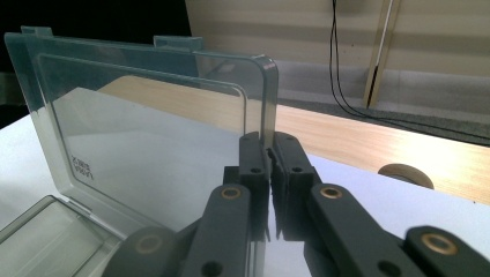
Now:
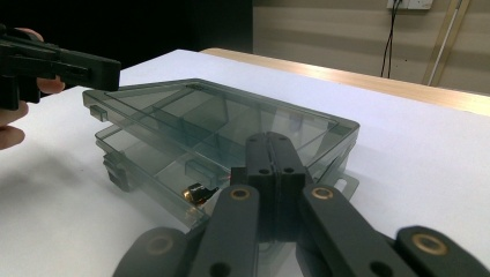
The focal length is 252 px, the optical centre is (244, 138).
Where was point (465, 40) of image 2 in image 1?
[404, 22]
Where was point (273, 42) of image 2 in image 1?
[216, 36]
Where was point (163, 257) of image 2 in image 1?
on the gripper
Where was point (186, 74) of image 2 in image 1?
hidden
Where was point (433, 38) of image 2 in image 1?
[375, 22]
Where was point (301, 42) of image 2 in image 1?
[245, 34]
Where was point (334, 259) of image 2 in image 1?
on the gripper
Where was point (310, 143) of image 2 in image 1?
out of view
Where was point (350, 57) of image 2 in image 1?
[298, 46]
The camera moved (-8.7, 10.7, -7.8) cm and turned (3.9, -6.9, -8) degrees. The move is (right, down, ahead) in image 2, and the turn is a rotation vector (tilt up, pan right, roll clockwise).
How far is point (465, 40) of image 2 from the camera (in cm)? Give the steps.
In image 1: (404, 22)
Lens distortion: small
Without the rotation = (404, 22) rotated by (-3.9, 6.9, 8) degrees = (460, 59)
Shift in y = 59 − 40 = 19 px
Pixels from centre = 59 − 138 = -79 px
Depth = (focal length × move down − pixels from centre × move ahead) ÷ shift = (252 × 10.7 − (-79) × (-7.8)) ÷ 19 = (2696.4 − 616.2) ÷ 19 = 2080.2 ÷ 19 = 109.5 cm
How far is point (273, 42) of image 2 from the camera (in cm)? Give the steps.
In image 1: (216, 36)
Lens distortion: small
Without the rotation = (216, 36) rotated by (-3.9, 6.9, 8) degrees = (260, 55)
Shift in x = 260 − 273 = -13 px
Pixels from centre = 260 − 244 = 16 px
Depth = (focal length × move right − pixels from centre × move ahead) ÷ shift = (252 × (-8.7) − 16 × (-7.8)) ÷ (-13) = (-2192.4 − (-124.8)) ÷ (-13) = -2067.6 ÷ (-13) = 159.0 cm
